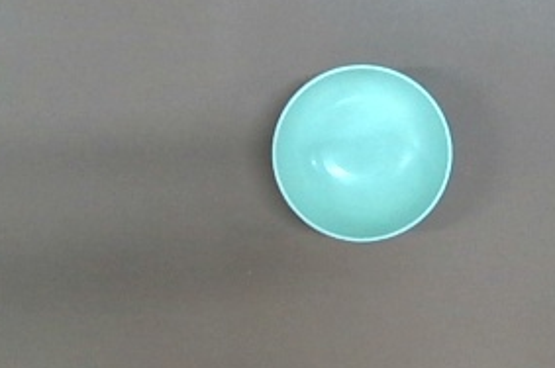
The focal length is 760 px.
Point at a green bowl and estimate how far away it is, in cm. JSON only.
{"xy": [361, 139], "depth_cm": 60.2}
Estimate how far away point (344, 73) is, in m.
0.583
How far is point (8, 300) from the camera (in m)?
0.639
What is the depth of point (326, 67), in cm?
60.2
